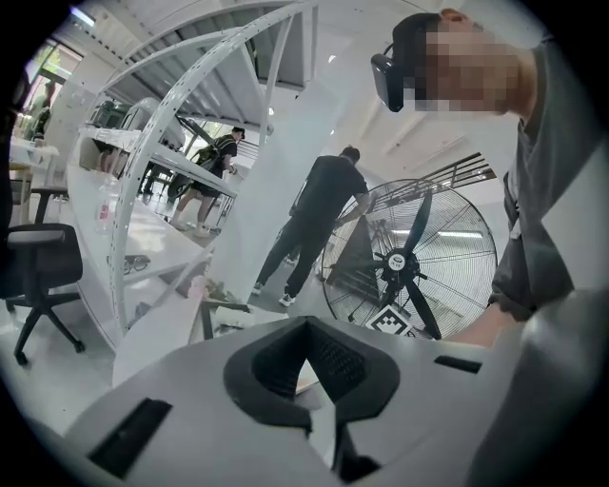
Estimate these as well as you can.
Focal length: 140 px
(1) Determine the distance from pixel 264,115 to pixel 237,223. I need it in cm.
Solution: 53.5 cm.
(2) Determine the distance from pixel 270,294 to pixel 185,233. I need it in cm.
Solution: 147.2 cm.
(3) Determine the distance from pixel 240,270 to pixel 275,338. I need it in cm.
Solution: 66.7 cm.
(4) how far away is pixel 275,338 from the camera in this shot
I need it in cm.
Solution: 7.0 cm.
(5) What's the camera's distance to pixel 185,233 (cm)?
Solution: 163.5 cm.
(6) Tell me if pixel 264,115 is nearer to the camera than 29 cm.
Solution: No.
